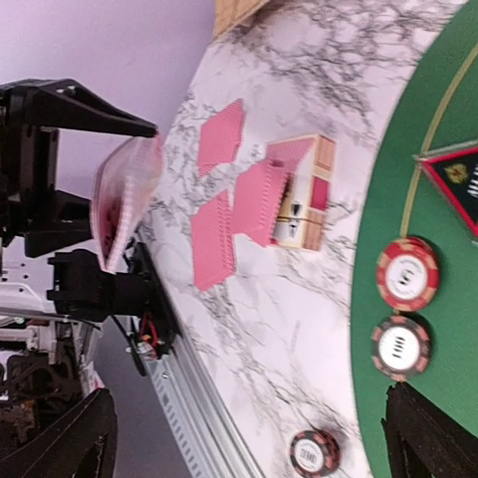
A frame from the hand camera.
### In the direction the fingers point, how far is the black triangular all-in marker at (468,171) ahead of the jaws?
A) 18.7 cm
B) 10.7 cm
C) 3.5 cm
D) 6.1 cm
B) 10.7 cm

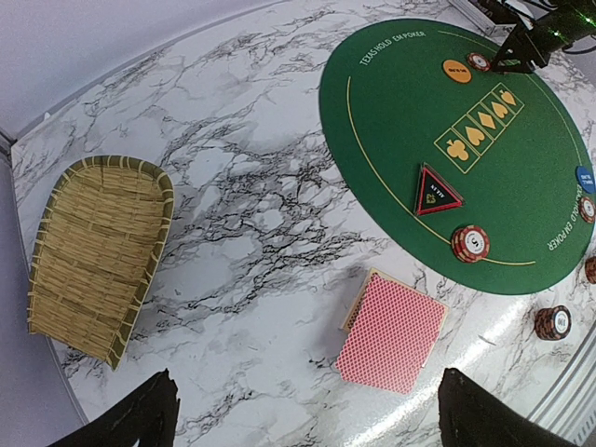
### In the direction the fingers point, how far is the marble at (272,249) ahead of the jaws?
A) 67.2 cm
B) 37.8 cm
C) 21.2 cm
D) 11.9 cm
C) 21.2 cm

